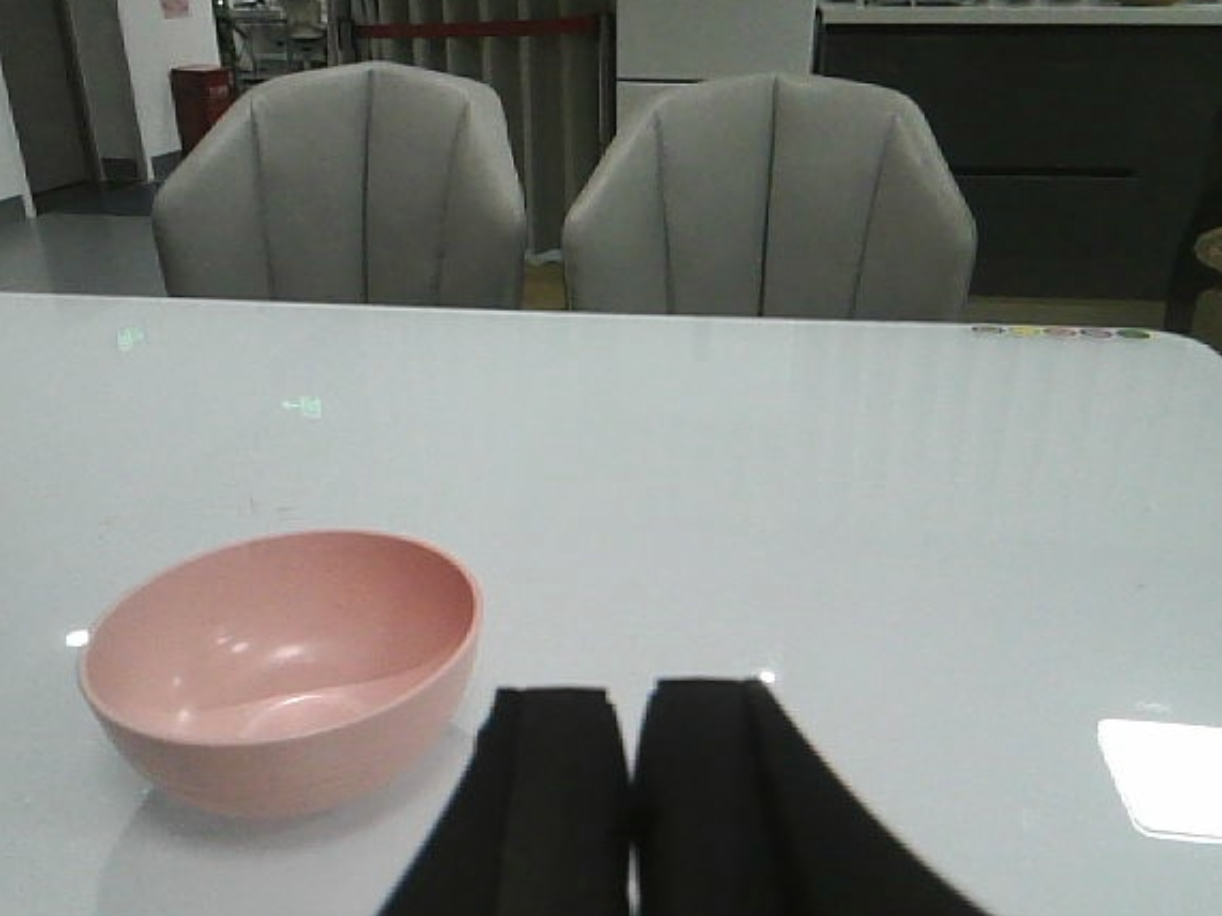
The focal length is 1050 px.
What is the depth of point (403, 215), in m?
1.363
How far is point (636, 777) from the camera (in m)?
0.105
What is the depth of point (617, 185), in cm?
123.9
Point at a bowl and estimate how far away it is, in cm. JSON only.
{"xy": [277, 675], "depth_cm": 41.1}
